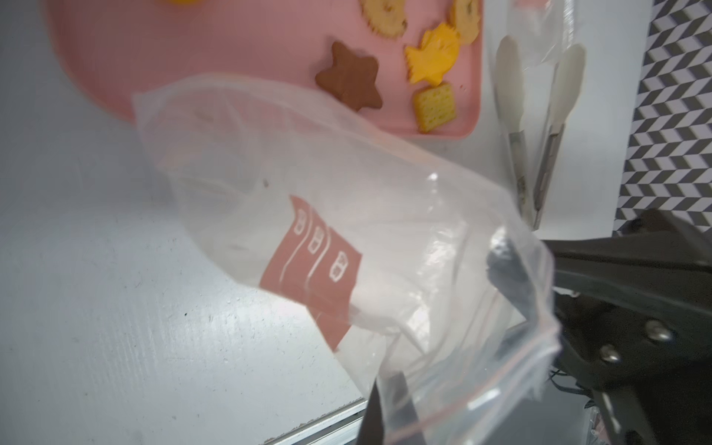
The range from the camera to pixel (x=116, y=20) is 14 centimeters.
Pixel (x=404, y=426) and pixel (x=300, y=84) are 22 centimeters apart.
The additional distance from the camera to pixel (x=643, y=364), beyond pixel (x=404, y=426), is 4 centimeters.
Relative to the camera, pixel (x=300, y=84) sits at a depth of 20 centimeters.
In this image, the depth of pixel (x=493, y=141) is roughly 32 centimeters.
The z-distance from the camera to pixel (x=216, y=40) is 17 centimeters.
